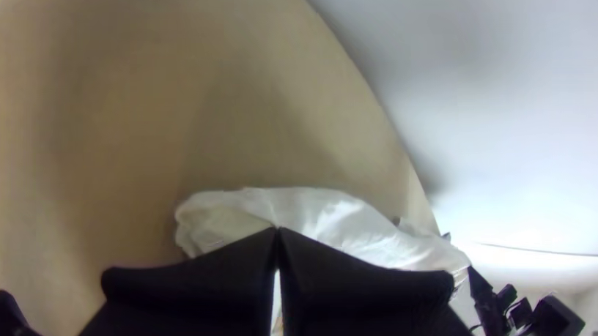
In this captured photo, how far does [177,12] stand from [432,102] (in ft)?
1.661

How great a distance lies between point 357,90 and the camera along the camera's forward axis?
0.372m

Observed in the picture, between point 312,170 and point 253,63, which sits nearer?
point 253,63

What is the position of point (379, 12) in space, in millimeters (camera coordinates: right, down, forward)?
(146, -270, 367)

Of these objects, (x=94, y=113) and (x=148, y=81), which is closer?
(x=94, y=113)

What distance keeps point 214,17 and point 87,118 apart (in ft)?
0.499

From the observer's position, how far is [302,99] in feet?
0.949

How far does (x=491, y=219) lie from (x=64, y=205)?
3.676 feet

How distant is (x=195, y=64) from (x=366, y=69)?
398mm

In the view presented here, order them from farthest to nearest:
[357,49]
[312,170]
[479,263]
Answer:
[479,263], [357,49], [312,170]

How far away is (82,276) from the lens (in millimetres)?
130

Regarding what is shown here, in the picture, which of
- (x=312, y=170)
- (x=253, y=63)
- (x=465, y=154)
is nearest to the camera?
(x=253, y=63)

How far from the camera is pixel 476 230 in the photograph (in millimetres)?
875

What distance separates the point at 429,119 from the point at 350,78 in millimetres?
294

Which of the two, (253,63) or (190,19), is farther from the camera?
(253,63)

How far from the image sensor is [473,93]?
1.337 feet

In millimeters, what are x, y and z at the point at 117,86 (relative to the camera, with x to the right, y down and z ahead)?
(-139, -64, 152)

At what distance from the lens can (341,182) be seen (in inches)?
13.60

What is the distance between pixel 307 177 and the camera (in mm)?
297

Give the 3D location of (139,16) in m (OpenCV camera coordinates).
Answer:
(-0.133, -0.132, 0.156)

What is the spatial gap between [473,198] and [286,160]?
0.758 metres

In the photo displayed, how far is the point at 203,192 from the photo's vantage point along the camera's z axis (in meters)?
0.207

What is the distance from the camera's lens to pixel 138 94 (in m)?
0.165
